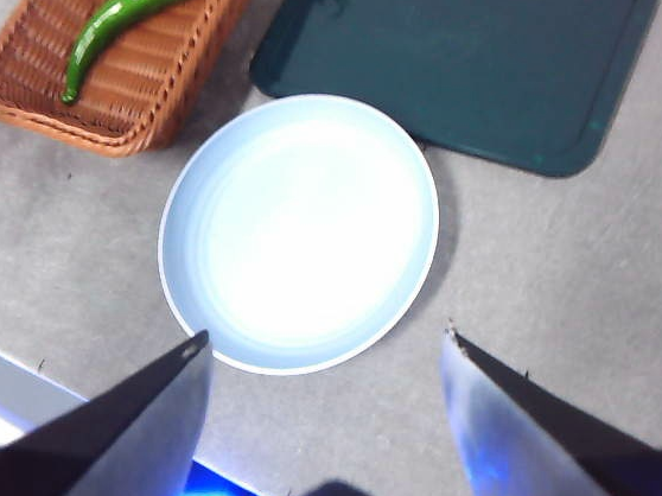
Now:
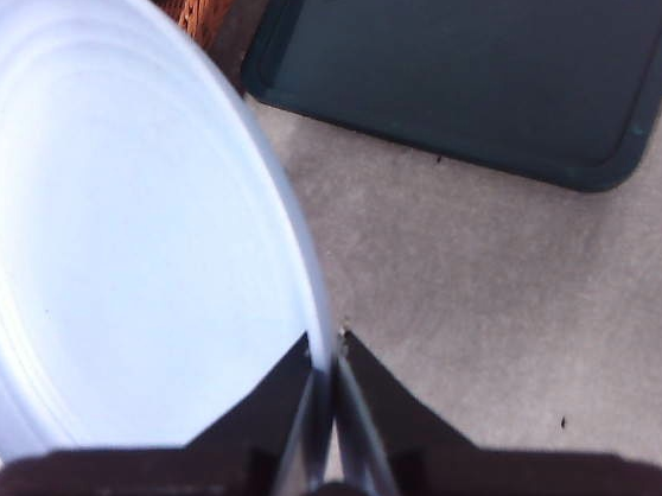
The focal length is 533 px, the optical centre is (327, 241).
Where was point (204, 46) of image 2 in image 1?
[219, 43]
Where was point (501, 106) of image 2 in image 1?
[480, 104]
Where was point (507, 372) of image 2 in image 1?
[479, 331]
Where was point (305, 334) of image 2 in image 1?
moved
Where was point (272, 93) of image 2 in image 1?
[278, 86]
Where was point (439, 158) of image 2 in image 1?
[424, 147]
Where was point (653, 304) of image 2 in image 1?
[606, 273]
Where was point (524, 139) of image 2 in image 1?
[500, 132]
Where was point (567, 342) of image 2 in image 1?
[532, 305]
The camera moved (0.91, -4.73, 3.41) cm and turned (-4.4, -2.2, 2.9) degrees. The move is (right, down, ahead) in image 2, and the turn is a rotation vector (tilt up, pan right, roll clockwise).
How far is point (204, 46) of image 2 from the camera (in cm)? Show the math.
In image 1: (219, 43)
Lens distortion: small
With the camera's turn undone = (219, 43) rotated by (4.4, 2.2, -2.9) degrees = (226, 2)
Parallax in y = 2 − 46 = -44 px
Pixels from centre = 2 − 241 = -239 px
Depth = (focal length × move down − pixels from centre × move ahead) ÷ parallax = (533 × (-4.73) − (-239) × 3.41) ÷ (-44) = (-2521.09 − (-814.99)) ÷ (-44) = -1706.1 ÷ (-44) = 38.8 cm
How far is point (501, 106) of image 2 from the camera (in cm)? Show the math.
In image 1: (480, 104)
Lens distortion: small
With the camera's turn undone = (480, 104) rotated by (4.4, 2.2, -2.9) degrees = (498, 49)
Parallax in y = 49 − 106 = -57 px
Pixels from centre = 49 − 241 = -192 px
Depth = (focal length × move down − pixels from centre × move ahead) ÷ parallax = (533 × (-4.73) − (-192) × 3.41) ÷ (-57) = (-2521.09 − (-654.72)) ÷ (-57) = -1866.37 ÷ (-57) = 32.7 cm
